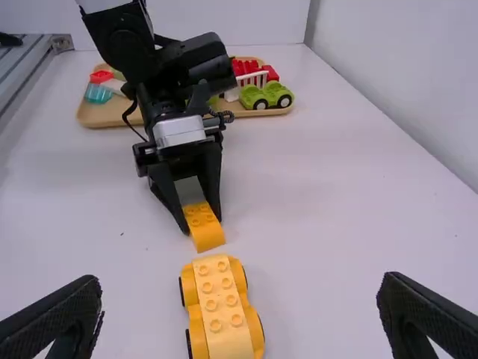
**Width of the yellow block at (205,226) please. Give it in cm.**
approximately 3.2 centimeters

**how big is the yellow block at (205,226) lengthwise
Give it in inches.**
approximately 2.1 inches

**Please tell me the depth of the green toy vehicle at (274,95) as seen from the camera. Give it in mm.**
approximately 536 millimeters

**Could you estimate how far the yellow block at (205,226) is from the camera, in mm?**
approximately 314 millimeters

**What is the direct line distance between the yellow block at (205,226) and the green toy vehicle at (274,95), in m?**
approximately 0.320 meters

